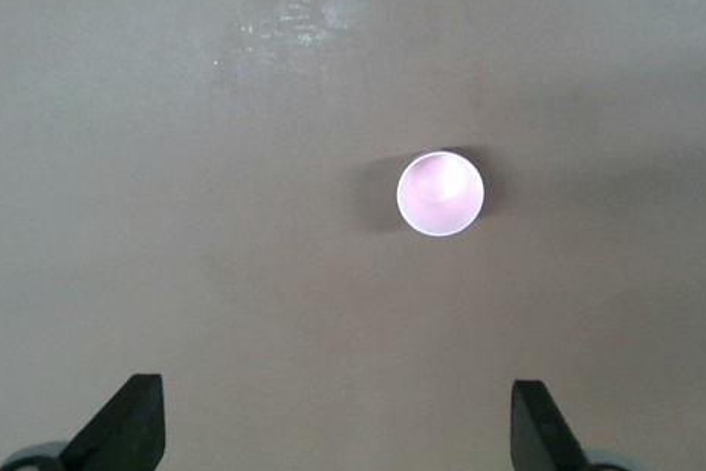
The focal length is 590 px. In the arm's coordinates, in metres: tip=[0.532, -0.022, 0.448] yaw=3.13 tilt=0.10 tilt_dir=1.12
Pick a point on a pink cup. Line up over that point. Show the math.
Pink cup: pixel (440, 188)
Where the gripper would land: (384, 171)
Offset right in the image ≈ 0.057 m
Offset up in the image ≈ -0.016 m
Image right, in the arm's axes = (cos(yaw), sin(yaw)) = (cos(3.13), sin(3.13)) = (-1.000, 0.012)
Image up, in the arm's axes = (-sin(yaw), cos(yaw)) = (-0.012, -1.000)
Move = offset right × image right + offset up × image up = 0.057 × (-1.000, 0.012) + (-0.016) × (-0.012, -1.000) = (-0.057, 0.017) m
New position = tip + move = (0.532, -0.022) + (-0.057, 0.017) = (0.475, -0.005) m
Length of the move = √((-0.057)² + 0.017²) = 0.059 m
Lined up already (within 0.02 m)? 0.059 ≥ 0.02, so no
